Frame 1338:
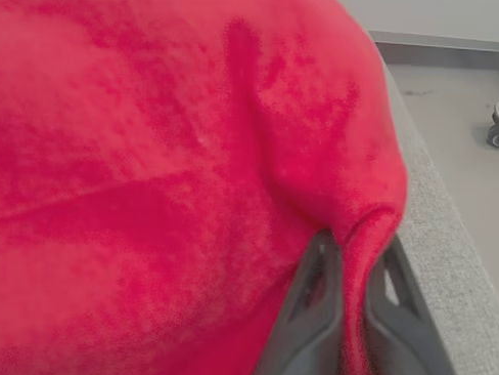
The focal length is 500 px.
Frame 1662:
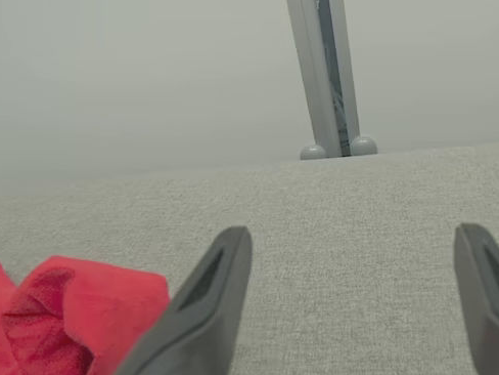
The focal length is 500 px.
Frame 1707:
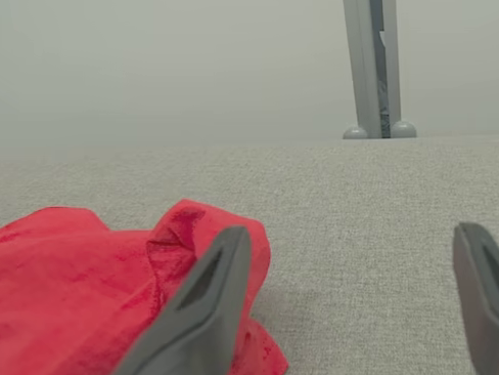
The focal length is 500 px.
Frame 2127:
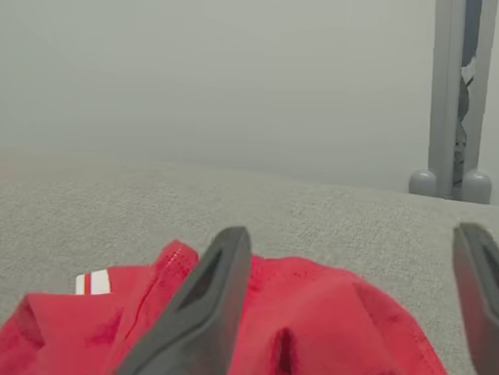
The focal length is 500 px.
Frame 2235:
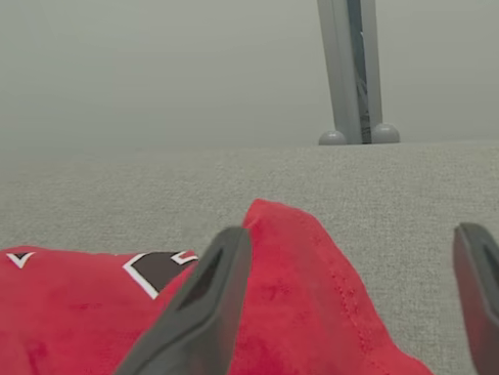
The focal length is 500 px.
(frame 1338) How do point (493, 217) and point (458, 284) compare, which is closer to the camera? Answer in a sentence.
Between point (458, 284) and point (493, 217), the nearer to the camera turns out to be point (458, 284).
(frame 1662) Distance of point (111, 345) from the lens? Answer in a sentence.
The depth of point (111, 345) is 17.8 cm.
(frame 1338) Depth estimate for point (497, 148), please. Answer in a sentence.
Point (497, 148) is at a depth of 69.4 cm.
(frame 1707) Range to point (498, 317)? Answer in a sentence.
The distance from the camera to point (498, 317) comes out to 7.5 cm.
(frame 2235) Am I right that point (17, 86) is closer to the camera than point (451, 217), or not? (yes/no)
No.
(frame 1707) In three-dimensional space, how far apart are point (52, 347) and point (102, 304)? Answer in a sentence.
The 3D distance between point (52, 347) and point (102, 304) comes to 3.1 cm.
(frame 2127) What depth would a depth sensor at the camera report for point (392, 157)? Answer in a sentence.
Looking through the camera, point (392, 157) is about 69.6 cm away.
